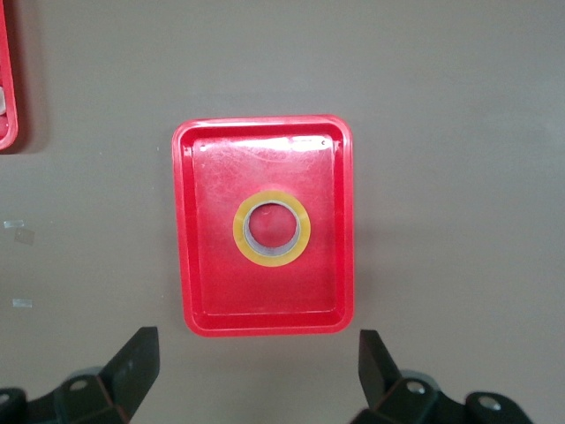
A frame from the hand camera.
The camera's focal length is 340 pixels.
Looking at the tray, how wide is it? Tell me briefly.
10.4 inches, roughly.
narrower than 1.8 inches, the tape?
No
Depth of the tray from the viewer? Tell me briefly.
The depth is 21.7 inches.
